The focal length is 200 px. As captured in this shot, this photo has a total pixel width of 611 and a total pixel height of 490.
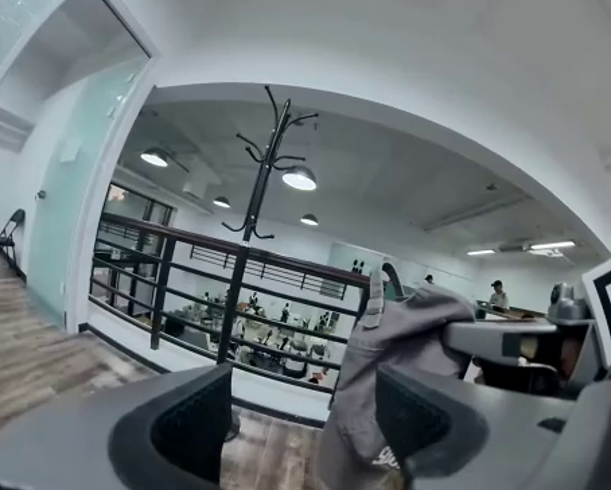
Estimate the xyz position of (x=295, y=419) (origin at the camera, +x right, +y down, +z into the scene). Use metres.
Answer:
(-0.062, 1.041, 0.959)

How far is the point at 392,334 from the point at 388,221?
252.64 inches

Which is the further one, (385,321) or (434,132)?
(434,132)

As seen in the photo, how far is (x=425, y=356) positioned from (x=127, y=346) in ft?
5.96

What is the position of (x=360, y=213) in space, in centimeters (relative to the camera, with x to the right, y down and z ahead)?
(165.8, -98.4, 611.0)

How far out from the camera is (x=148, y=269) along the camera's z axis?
5.98 m

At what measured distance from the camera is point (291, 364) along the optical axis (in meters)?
5.82

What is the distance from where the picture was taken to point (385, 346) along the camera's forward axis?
0.560 ft

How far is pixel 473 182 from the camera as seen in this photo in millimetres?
3214

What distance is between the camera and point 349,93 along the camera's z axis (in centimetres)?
123.4

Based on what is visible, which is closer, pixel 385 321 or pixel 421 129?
pixel 385 321

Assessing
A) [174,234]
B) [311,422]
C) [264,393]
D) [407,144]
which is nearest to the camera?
[311,422]

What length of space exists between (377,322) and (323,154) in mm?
4243

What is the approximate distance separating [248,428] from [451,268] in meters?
7.22

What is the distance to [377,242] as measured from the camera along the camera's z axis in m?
6.07

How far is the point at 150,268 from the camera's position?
237.31 inches

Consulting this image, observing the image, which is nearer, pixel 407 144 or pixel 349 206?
pixel 407 144

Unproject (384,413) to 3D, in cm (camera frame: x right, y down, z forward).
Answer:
(3.4, 7.0, 6.5)

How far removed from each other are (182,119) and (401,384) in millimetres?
4935

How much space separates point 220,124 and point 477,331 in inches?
178.42

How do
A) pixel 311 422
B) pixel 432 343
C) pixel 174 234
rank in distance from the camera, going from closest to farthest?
1. pixel 432 343
2. pixel 311 422
3. pixel 174 234

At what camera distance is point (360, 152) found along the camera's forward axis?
11.907 ft

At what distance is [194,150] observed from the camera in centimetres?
445.5
